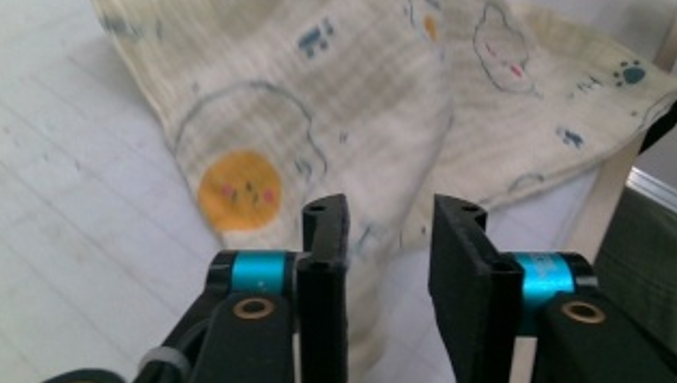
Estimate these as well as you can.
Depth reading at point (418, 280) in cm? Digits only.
17.7
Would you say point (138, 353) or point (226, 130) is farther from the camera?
point (226, 130)
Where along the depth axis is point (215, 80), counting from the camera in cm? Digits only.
20.6
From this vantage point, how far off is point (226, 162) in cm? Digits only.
19.3
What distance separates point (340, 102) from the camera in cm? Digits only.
19.4
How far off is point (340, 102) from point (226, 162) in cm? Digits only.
5.3
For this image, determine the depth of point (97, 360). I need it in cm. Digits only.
14.5
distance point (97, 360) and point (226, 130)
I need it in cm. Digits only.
9.9
